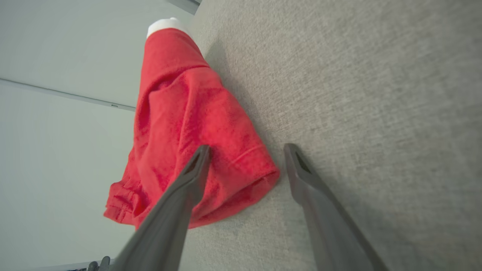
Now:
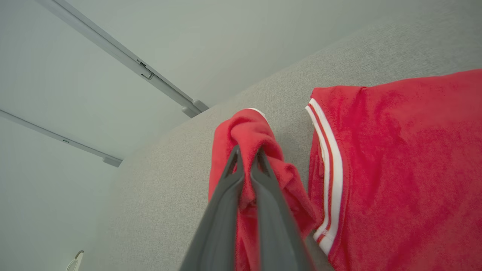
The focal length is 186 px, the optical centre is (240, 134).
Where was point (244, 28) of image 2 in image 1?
out of view
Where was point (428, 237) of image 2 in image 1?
moved
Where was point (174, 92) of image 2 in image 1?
out of view
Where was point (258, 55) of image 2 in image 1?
out of view
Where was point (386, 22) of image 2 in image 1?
out of view
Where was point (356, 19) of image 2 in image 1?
out of view
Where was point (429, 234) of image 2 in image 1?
moved
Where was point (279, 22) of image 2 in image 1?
out of view
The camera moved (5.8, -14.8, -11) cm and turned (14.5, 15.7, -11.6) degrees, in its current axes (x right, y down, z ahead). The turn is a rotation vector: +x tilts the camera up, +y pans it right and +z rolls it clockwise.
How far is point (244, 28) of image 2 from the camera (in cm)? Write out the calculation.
In image 1: out of view, so can't triangulate
Depth by eye ≈ 52.5 cm
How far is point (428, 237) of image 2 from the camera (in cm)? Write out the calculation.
In image 1: it moved, so can't triangulate
Depth by eye ≈ 11.0 cm
